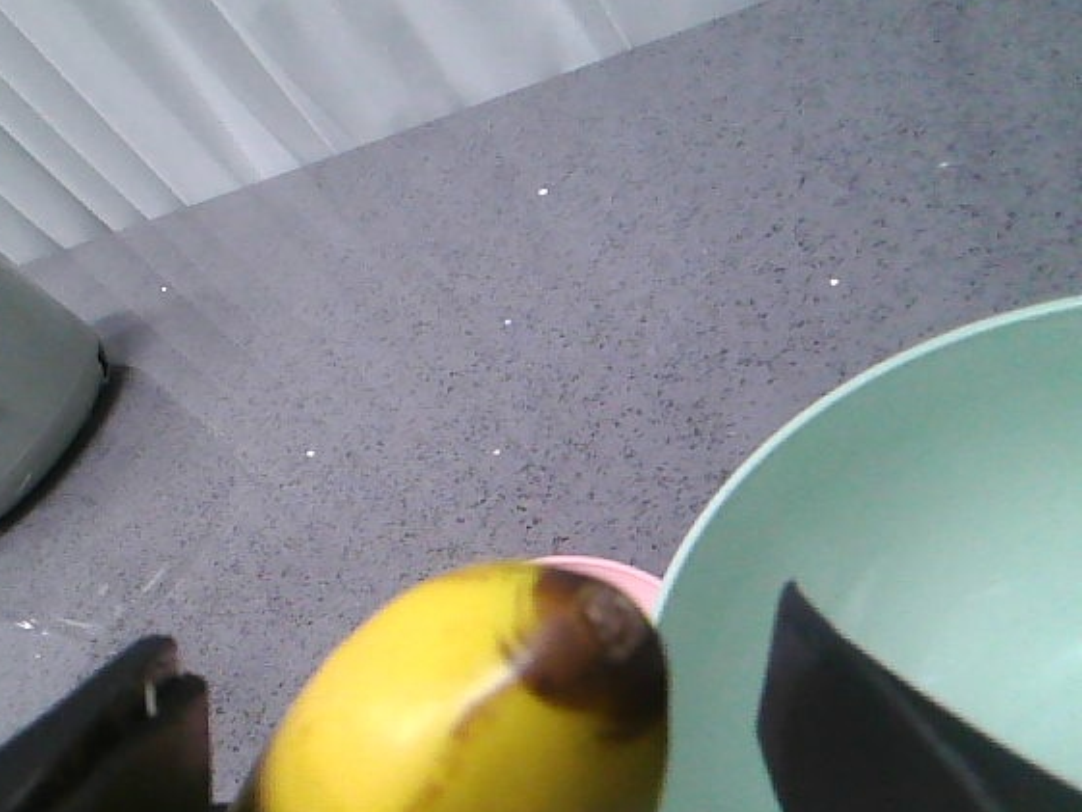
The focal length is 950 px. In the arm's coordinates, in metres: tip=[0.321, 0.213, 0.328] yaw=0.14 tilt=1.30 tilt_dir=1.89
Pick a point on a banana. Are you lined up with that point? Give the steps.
Banana: pixel (467, 766)
Spot straight below the gripper: (483, 697)
Error right in the image ≈ 0.012 m
Error up in the image ≈ -0.024 m
Image right, in the arm's axes = (cos(yaw), sin(yaw)) = (cos(0.14), sin(0.14)) = (0.990, 0.140)
Image up, in the arm's axes = (-sin(yaw), cos(yaw)) = (-0.140, 0.990)
Move = error right × image right + error up × image up = 0.012 × (0.990, 0.140) + (-0.024) × (-0.140, 0.990) = (0.015, -0.022) m
Goal = tip + move = (0.321, 0.213) + (0.015, -0.022) = (0.336, 0.191) m
Distance to move = √(0.015² + (-0.022)²) = 0.027 m
Lined up (within 0.02 m)? 0.027 ≥ 0.02, so no
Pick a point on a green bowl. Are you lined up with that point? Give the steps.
Green bowl: pixel (917, 498)
Spot straight below the gripper: (483, 697)
Error right in the image ≈ 0.054 m
Error up in the image ≈ 0.124 m
Image right, in the arm's axes = (cos(yaw), sin(yaw)) = (cos(0.14), sin(0.14)) = (0.990, 0.140)
Image up, in the arm's axes = (-sin(yaw), cos(yaw)) = (-0.140, 0.990)
Move = error right × image right + error up × image up = 0.054 × (0.990, 0.140) + 0.124 × (-0.140, 0.990) = (0.036, 0.130) m
Goal = tip + move = (0.321, 0.213) + (0.036, 0.130) = (0.357, 0.343) m
Distance to move = √(0.036² + 0.130²) = 0.135 m
Lined up (within 0.02 m)? 0.135 ≥ 0.02, so no
